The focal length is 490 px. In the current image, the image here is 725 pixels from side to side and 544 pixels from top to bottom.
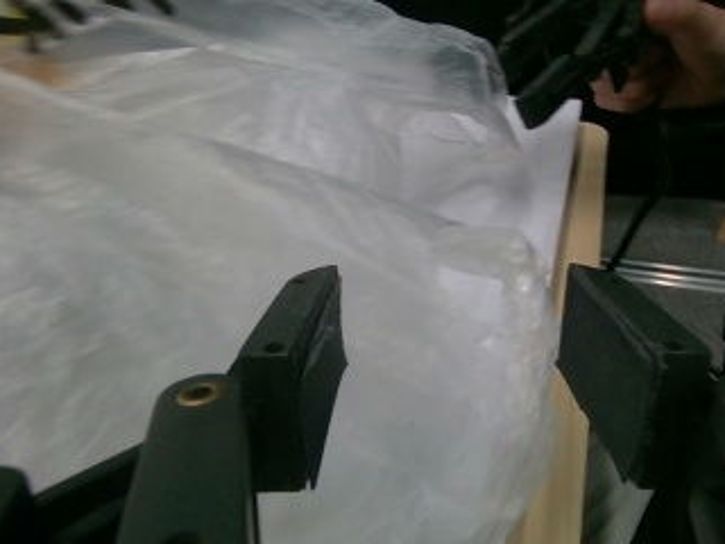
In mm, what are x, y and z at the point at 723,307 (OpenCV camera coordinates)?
(837, 81, 1064)

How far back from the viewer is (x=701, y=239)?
1243mm

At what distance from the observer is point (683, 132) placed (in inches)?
12.78

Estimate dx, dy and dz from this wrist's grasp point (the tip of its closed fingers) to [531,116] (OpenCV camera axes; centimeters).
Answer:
(7.7, -9.7, 16.2)

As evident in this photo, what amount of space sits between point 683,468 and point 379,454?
15.8cm

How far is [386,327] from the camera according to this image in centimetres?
26.1

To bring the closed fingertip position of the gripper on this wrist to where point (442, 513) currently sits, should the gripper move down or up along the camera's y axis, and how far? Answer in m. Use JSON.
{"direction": "down", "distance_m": 0.089}

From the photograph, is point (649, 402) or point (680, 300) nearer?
point (649, 402)

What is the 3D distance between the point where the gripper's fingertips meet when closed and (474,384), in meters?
0.13

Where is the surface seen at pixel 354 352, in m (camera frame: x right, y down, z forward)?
(-0.004, 0.041, 0.251)

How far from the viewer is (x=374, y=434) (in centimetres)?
21.8

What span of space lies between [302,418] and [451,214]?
285 millimetres

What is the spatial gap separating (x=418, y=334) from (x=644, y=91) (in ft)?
0.75

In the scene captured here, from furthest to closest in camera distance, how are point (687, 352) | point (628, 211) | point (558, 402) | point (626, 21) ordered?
point (628, 211) → point (626, 21) → point (558, 402) → point (687, 352)

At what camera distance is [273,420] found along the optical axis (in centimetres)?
7.7

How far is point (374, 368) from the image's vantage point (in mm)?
242

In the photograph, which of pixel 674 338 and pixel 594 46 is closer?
pixel 674 338

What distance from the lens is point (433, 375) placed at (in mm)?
237

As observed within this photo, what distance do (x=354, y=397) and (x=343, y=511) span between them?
4.9 cm

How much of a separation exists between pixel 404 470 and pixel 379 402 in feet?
0.11

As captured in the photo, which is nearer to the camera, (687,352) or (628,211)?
(687,352)

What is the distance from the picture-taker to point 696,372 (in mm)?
64

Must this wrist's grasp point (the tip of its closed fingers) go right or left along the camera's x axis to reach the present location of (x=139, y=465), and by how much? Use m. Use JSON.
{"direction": "left", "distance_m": 0.046}

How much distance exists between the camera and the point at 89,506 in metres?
0.07

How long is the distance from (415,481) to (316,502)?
41mm

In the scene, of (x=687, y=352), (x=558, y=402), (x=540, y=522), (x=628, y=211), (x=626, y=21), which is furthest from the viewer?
(x=628, y=211)

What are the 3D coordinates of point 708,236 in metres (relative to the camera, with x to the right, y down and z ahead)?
(0.933, -0.095, 1.244)
